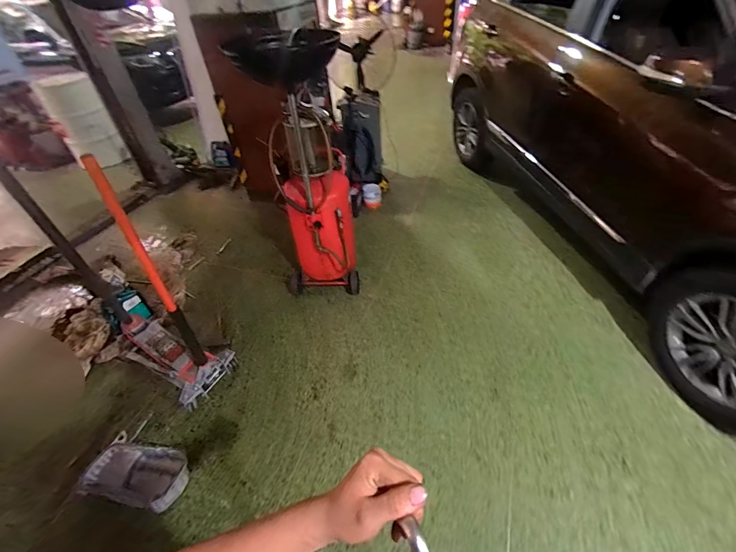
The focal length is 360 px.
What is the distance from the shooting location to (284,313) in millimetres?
2014

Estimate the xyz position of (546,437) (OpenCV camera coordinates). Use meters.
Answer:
(0.747, 0.680, 1.489)

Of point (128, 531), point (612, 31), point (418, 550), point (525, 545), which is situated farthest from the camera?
point (612, 31)

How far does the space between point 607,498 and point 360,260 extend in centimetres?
169.6

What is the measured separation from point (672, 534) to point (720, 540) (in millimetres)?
142

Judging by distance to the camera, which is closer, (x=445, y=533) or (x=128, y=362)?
(x=445, y=533)

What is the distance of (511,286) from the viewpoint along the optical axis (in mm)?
2137

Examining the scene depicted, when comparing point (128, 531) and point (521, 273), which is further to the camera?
point (521, 273)

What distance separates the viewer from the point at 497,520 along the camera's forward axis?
1.29 metres

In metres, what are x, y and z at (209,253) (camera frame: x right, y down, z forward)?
(-1.027, -0.142, 2.301)

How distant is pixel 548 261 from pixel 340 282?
1.31 m

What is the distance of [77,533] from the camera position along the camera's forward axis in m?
1.31

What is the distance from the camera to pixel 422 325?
1.94m

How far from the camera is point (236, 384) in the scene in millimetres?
1670

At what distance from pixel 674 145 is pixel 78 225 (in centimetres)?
362.6

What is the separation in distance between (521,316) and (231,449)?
157.3 cm

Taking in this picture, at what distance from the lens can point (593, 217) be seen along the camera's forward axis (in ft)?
6.65

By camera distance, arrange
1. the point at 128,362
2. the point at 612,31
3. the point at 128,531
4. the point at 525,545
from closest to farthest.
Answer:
1. the point at 525,545
2. the point at 128,531
3. the point at 128,362
4. the point at 612,31

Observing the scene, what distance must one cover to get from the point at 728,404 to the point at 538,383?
659 millimetres

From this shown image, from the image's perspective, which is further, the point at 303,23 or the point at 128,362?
the point at 303,23

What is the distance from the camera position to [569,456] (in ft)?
4.73

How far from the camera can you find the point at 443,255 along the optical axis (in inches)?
93.74

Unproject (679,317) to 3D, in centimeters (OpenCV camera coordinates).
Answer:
(134.0, 17.9, 152.7)
